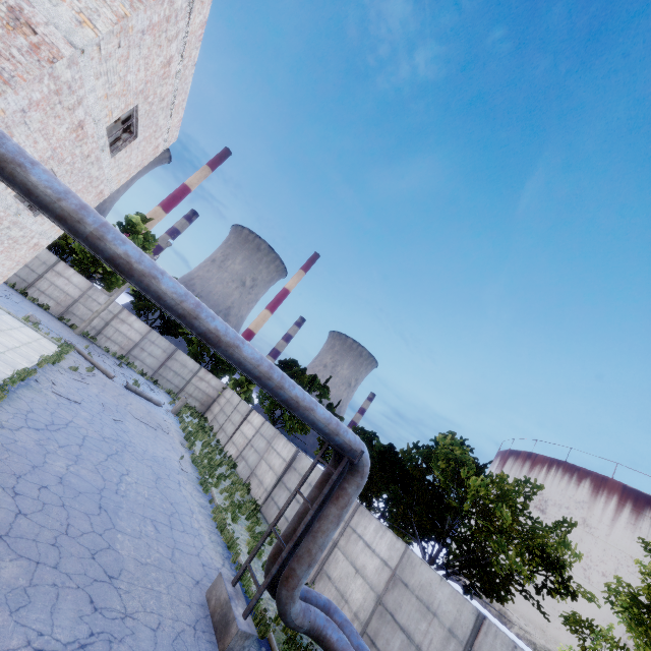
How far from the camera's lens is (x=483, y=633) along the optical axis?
858 cm

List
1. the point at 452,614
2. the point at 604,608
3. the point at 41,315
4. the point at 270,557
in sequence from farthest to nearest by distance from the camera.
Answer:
the point at 604,608 → the point at 41,315 → the point at 452,614 → the point at 270,557

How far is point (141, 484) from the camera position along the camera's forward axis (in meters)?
11.2

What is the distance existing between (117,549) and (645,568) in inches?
643

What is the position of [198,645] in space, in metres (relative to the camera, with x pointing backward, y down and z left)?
(-6.72, 6.61, 2.62)

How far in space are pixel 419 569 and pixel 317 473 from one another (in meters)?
7.07

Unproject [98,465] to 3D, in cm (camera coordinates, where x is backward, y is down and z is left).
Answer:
(-1034, 444, 722)

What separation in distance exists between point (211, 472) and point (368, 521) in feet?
28.5

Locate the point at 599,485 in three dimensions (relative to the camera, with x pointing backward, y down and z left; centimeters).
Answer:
(-5838, 2873, -4916)

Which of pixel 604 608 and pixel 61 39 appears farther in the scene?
pixel 604 608

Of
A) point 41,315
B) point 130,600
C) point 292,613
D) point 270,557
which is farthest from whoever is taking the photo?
point 41,315

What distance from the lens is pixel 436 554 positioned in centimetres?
1409

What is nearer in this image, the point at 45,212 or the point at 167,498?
the point at 45,212

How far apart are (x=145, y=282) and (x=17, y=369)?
33.3ft

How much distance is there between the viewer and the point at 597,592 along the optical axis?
50594 mm

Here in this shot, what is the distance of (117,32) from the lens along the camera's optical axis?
24.5ft

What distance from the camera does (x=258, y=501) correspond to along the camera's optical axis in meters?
18.2

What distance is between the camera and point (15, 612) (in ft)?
16.0

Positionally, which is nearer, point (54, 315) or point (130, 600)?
point (130, 600)

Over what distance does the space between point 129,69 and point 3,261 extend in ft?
30.2

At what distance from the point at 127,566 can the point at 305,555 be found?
159 inches

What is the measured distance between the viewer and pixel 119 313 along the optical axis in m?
28.8

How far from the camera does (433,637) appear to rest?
9.23 m
